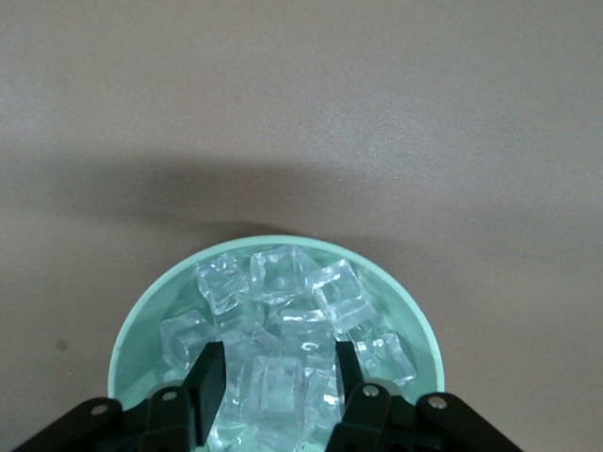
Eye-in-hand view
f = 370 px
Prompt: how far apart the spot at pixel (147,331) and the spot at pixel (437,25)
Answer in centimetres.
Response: 19.1

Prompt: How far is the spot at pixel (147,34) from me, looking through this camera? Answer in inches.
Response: 6.6

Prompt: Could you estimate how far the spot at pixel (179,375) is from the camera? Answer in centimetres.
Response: 16.7

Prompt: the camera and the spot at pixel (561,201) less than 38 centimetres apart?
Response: Yes.

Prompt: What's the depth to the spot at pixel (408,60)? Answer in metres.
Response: 0.171

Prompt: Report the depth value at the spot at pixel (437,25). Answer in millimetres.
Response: 169

